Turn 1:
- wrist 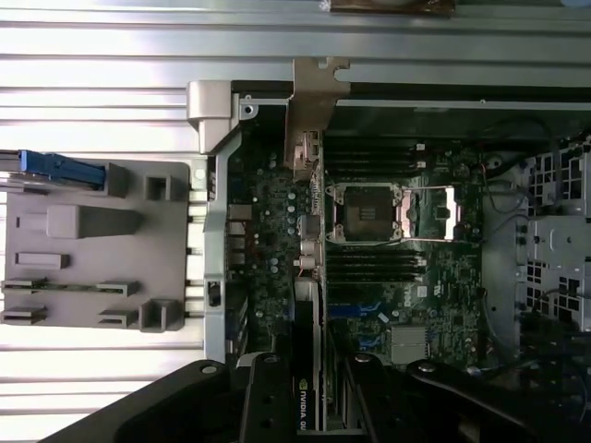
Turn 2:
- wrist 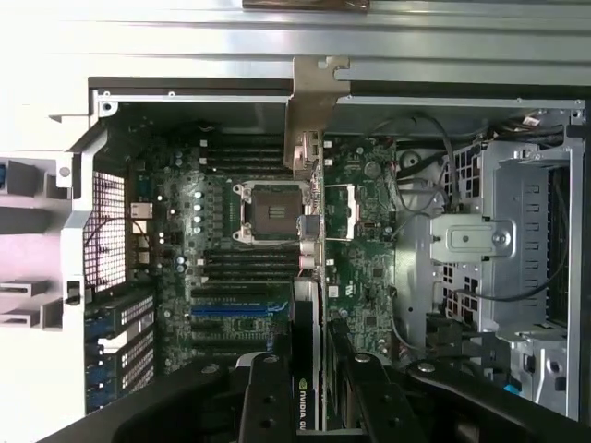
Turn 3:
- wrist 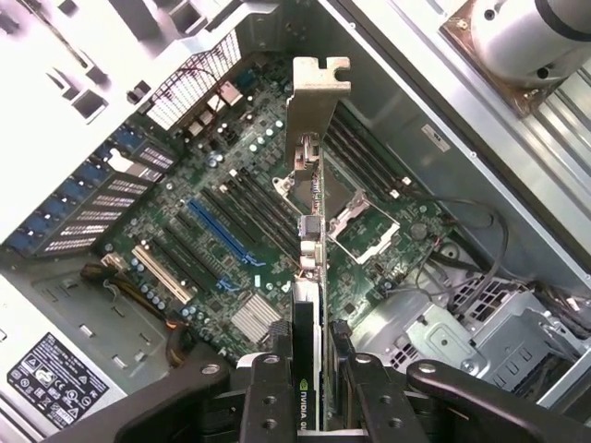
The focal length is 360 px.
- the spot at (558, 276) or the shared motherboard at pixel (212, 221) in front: The spot at (558, 276).
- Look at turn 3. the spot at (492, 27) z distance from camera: 17 in.
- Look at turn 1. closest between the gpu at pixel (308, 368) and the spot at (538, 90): The gpu at pixel (308, 368).
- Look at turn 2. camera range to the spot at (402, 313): 18 in.
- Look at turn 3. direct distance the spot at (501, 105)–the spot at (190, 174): 16 in.
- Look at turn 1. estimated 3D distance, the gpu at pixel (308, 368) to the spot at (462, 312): 14 in.
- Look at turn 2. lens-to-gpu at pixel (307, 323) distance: 6 in.
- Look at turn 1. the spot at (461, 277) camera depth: 17 in.
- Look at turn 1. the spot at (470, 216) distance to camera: 17 in.
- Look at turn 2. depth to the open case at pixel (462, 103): 11 in.
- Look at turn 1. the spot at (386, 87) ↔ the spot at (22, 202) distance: 17 in.
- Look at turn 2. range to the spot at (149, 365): 16 in.
